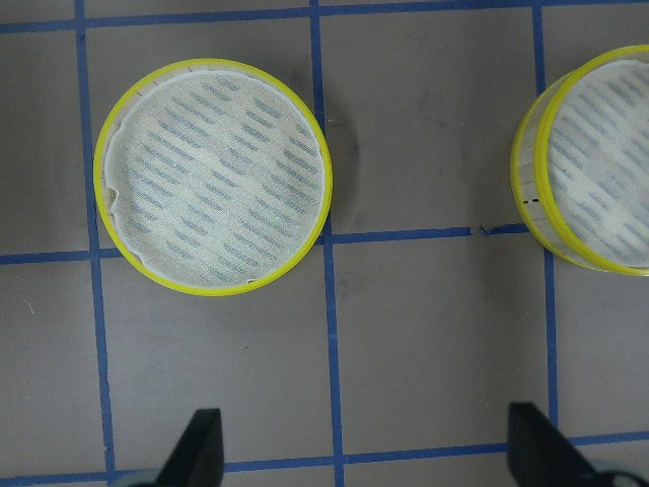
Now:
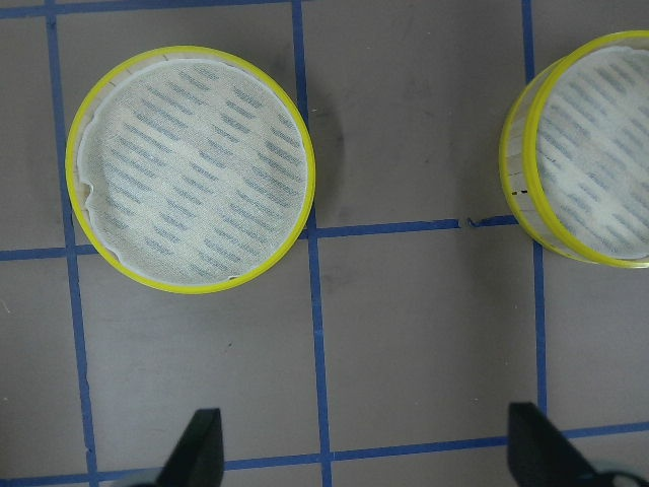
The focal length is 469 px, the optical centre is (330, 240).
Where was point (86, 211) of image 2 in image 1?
[112, 215]
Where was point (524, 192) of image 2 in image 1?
[535, 200]
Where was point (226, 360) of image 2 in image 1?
[242, 362]
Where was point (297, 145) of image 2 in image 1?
[314, 154]
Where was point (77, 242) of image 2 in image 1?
[101, 246]
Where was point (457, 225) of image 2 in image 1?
[470, 233]
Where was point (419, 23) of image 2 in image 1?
[433, 37]
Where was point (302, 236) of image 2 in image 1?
[318, 242]
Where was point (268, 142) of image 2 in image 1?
[286, 150]
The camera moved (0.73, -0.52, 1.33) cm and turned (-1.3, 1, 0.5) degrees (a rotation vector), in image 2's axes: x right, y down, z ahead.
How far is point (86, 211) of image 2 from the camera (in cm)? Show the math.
In image 1: (112, 215)
Lens distortion: small
With the camera's turn undone = (112, 215) rotated by (1.3, -1, -0.5) degrees = (101, 206)
Parallax in x = 101 - 86 = 15 px
Pixels from centre = 101 - 330 = -229 px
Depth = (focal length × move right - pixels from centre × move ahead) / parallax = (469 × 0.73 - (-229) × 1.33) / 15 = (342.37 - (-304.57)) / 15 = 646.94 / 15 = 43.1 cm
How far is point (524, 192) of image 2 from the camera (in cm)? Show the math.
In image 1: (535, 200)
Lens distortion: small
With the camera's turn undone = (535, 200) rotated by (1.3, -1, -0.5) degrees = (525, 188)
Parallax in y = 188 - 192 = -4 px, too small to triangulate
Depth by eye ≈ 45.2 cm
